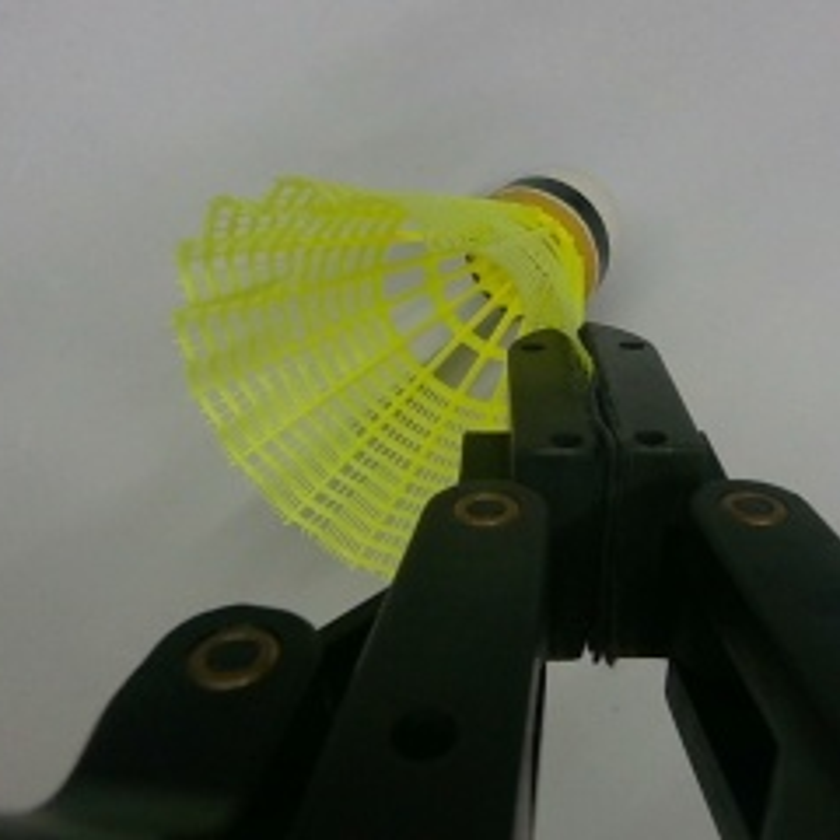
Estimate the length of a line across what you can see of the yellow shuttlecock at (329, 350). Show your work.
Actual span ≈ 6.2 cm
Edges: (242, 466), (445, 198)
Span in the image = √((445 - 242)² + (466 - 198)²) = 336 px
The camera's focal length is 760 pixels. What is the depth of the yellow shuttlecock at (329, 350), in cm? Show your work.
Depth = focal length × actual span / span in the image = 760 × 6.2 / 336 = 14.0 cm
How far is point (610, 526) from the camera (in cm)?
8.7
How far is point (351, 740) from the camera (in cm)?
5.1
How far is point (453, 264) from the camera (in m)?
0.161
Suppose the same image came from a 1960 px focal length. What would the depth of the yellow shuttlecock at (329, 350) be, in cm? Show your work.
Depth = focal length × actual span / span in the image = 1960 × 6.2 / 336 = 36.2 cm
